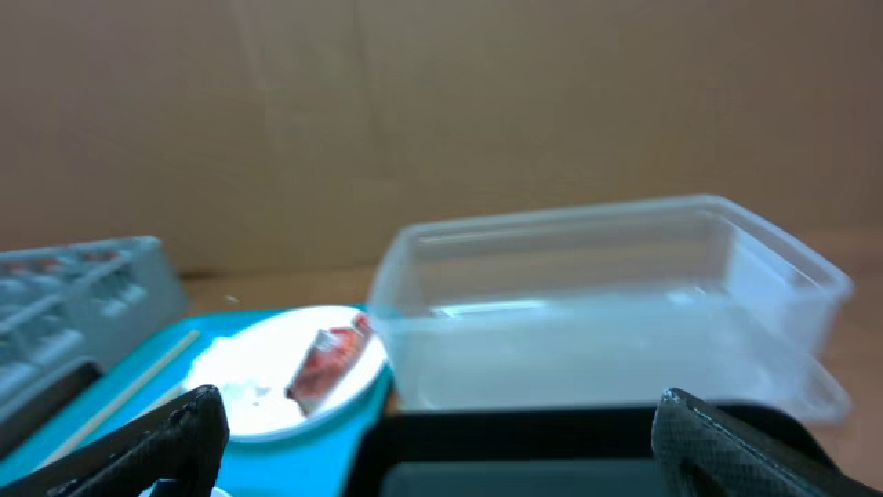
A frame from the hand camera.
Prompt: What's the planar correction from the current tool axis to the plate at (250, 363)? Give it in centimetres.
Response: left 19.3 / down 22.7

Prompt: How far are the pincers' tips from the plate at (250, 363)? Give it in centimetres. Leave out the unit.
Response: 41.7

